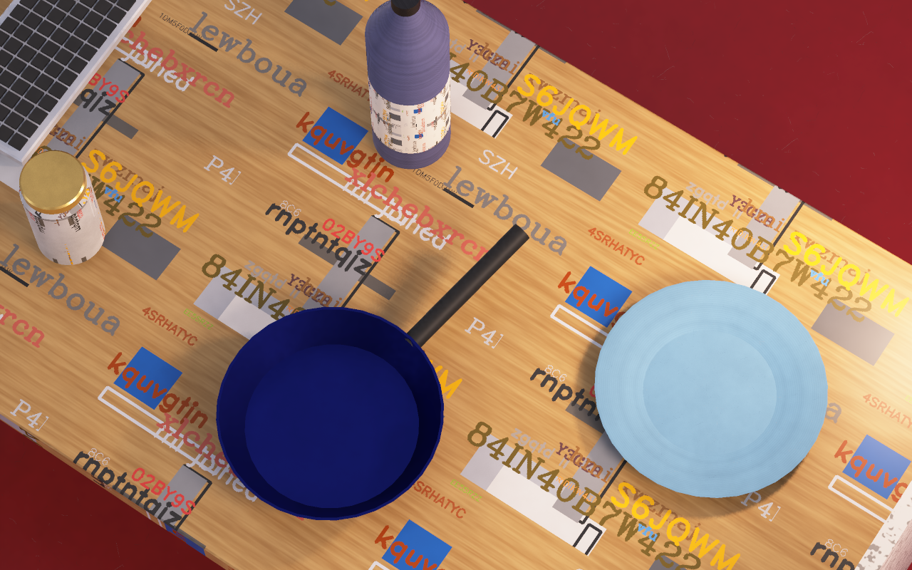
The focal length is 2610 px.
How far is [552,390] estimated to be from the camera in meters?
2.800

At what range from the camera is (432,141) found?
2857 mm

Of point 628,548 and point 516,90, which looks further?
point 516,90

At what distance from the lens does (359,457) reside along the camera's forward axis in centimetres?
276.6

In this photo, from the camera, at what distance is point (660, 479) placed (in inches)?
107.86

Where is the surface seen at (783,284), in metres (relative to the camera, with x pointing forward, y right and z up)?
(2.847, 0.357, 0.000)

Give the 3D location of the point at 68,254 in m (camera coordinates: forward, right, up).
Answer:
(2.826, -0.420, 0.034)

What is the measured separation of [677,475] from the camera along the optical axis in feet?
9.006

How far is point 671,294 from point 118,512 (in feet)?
3.223

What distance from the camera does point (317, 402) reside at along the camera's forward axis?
2791 millimetres

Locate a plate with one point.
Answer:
(711, 388)

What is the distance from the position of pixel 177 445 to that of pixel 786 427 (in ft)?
2.127

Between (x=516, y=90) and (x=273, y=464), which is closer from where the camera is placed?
(x=273, y=464)

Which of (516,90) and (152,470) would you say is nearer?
(152,470)

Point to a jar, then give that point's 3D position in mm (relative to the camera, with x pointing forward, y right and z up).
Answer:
[61, 207], at (2729, -413, 81)

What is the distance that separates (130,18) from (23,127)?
17.9 cm

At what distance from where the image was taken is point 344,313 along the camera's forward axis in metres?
2.792

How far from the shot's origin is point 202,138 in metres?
2.920

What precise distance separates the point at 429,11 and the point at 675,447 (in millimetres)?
531
